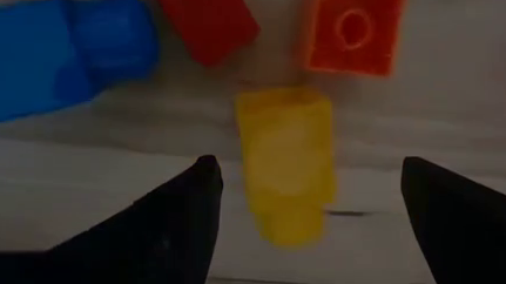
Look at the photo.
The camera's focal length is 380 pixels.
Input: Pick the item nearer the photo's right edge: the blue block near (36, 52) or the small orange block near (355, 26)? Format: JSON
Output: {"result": "the small orange block"}
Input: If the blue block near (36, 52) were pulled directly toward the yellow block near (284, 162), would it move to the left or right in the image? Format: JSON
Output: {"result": "right"}
